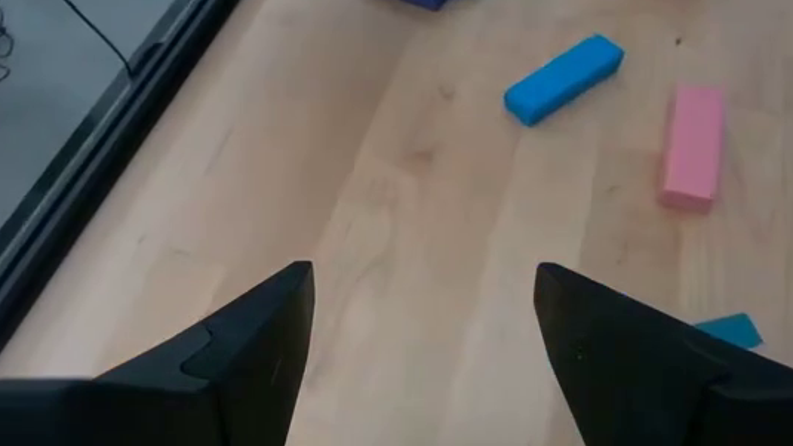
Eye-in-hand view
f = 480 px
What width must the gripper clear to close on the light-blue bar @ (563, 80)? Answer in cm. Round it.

3cm

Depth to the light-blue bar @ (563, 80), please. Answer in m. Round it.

0.29m

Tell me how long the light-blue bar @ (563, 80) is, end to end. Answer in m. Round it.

0.08m

